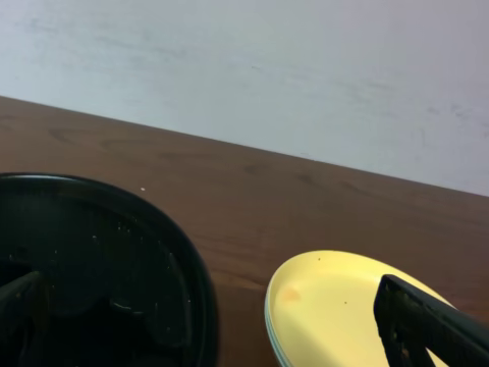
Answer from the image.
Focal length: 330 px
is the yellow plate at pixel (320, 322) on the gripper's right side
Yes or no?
yes

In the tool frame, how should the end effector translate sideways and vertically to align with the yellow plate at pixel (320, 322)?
right 9.9 cm / down 16.3 cm

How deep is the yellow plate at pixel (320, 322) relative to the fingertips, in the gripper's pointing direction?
14.3 cm

